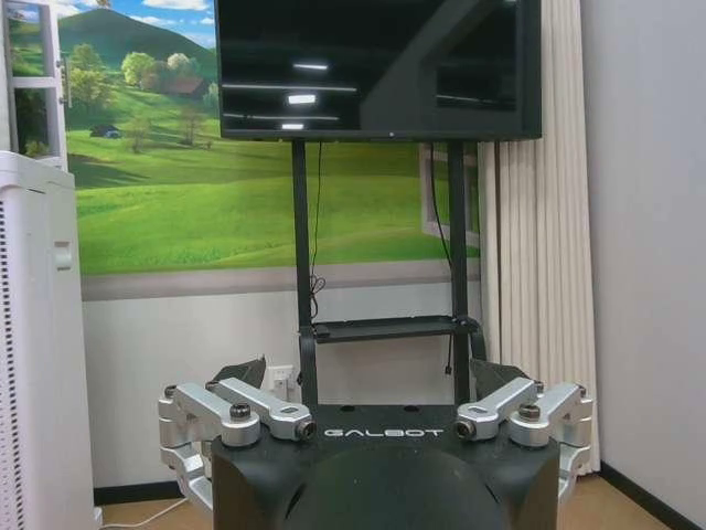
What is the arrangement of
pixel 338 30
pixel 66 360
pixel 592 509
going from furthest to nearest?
pixel 592 509 → pixel 338 30 → pixel 66 360

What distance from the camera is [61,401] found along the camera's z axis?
1.042 metres

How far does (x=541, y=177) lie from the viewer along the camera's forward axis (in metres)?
1.424

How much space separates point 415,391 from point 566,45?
1.280 meters

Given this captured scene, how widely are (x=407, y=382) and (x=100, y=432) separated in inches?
41.53

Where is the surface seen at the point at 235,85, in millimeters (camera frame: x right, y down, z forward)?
(-306, -497, 1168)

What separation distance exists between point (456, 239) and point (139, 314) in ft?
3.536

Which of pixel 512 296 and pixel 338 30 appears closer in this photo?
pixel 338 30

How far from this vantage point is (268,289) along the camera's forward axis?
4.828 ft

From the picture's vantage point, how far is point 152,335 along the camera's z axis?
1.432m

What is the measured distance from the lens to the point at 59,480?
1020mm

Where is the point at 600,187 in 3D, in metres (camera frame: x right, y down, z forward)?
(0.841, -0.271, 1.426)

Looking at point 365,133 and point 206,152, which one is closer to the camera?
point 365,133

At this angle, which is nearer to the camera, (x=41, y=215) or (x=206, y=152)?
(x=41, y=215)

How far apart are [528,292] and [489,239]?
22.3 cm

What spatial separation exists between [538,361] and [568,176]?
24.81 inches

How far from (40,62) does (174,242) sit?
694mm

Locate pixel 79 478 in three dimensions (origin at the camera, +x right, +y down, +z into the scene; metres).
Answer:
(-0.707, 0.555, 1.127)

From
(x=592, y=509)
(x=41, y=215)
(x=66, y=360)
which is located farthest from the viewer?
(x=592, y=509)

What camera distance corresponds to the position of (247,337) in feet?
4.827

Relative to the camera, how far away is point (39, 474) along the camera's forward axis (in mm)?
944

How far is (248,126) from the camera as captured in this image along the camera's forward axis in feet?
3.880

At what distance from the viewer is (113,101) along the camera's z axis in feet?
4.532
